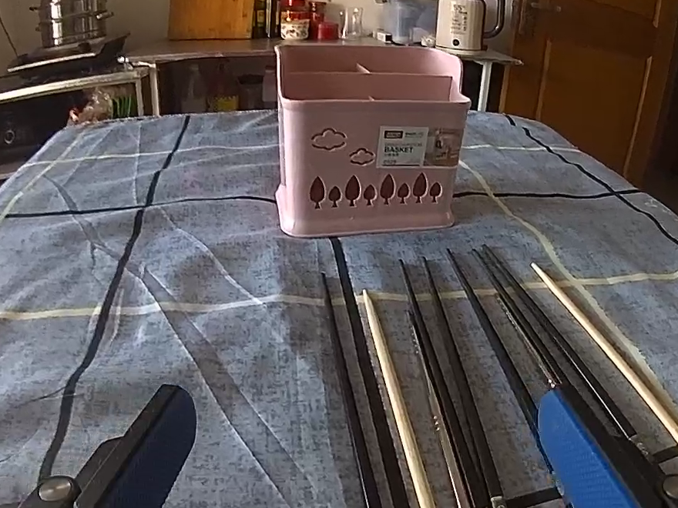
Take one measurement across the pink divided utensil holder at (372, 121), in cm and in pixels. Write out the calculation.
Physical size ≈ 14.2 cm
Edges: (280, 140), (461, 140)
Size in pixels = 461 - 280 = 181 px
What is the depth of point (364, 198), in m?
0.38
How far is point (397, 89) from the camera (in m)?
0.37
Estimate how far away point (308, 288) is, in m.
0.31
